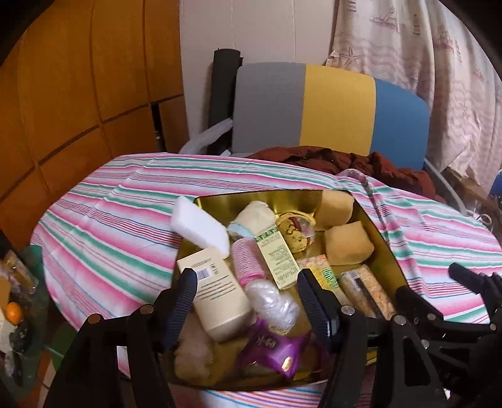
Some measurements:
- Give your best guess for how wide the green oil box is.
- Around 1.2 in, I'd say.
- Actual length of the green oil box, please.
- I make the green oil box about 2.8 in.
